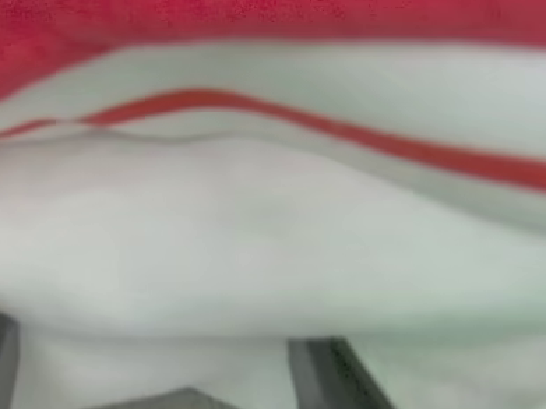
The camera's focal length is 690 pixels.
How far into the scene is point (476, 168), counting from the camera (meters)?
0.085 m

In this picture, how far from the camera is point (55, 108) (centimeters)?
9.4 cm

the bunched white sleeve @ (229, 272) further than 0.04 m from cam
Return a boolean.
true

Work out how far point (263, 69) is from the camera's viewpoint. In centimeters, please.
8.5 cm

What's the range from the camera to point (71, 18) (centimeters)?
7.7 cm

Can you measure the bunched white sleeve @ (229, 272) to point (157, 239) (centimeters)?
1.1 cm

